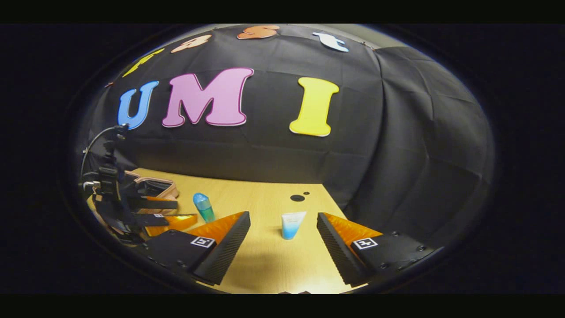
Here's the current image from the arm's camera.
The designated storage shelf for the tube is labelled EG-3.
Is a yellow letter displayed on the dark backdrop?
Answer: Yes, a yellow letter is displayed on the backdrop.
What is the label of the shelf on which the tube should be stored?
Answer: The tube should be stored on the shelf labelled EG-3.
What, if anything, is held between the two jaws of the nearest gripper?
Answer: Nothing
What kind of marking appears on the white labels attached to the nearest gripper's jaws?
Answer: Black-and-white square tag patterns
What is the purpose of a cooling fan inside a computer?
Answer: A cooling fan moves air through the computer to carry heat away from its components.
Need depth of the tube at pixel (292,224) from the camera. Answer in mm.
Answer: The range from the camera to the tube at pixel (292,224) is 264 millimeters.
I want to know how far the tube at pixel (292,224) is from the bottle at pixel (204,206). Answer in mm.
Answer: A string stretched from the tube at pixel (292,224) to the bottle at pixel (204,206) would measure 203 millimeters.
